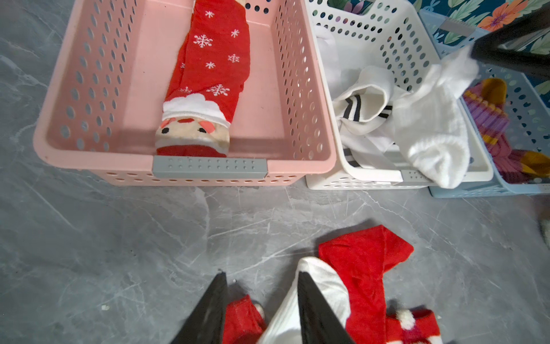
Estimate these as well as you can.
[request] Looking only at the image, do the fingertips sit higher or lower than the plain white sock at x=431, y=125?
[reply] lower
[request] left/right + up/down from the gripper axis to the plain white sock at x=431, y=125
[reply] 17.1 centimetres to the right, 4.0 centimetres up
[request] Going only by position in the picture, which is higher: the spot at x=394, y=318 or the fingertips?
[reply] the fingertips
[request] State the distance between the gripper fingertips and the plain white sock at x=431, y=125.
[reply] roughly 22.2 centimetres
